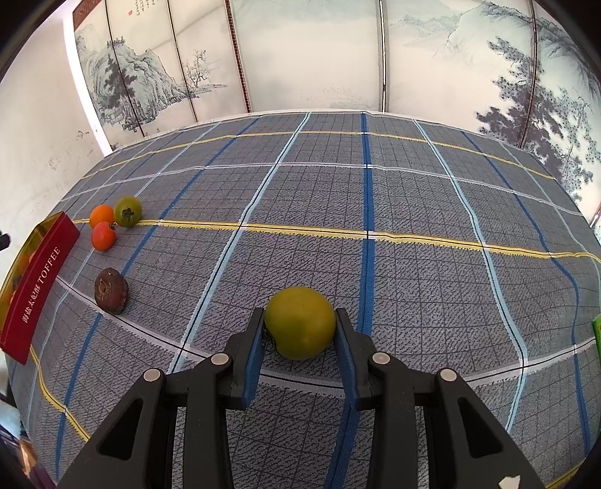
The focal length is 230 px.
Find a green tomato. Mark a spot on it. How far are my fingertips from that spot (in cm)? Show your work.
Where the fingertips would meet: pixel (300, 319), depth ≈ 12.9 cm
Green tomato: pixel (301, 322), depth ≈ 10.1 cm
Forward = object depth − fingertip depth = 10.1 − 12.9 = -2.8 cm
Right of the fingertips ≈ 0.0 cm
Down from the fingertips ≈ -0.7 cm
Straight-line distance = √(forward² + right² + down²) = √((-2.8)² + 0.0² + (-0.7)²) = 2.9 cm
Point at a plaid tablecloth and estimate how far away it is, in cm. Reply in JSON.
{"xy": [376, 188], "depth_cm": 21.1}
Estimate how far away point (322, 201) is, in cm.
20.6
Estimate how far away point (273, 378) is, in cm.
11.3
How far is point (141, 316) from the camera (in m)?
0.145
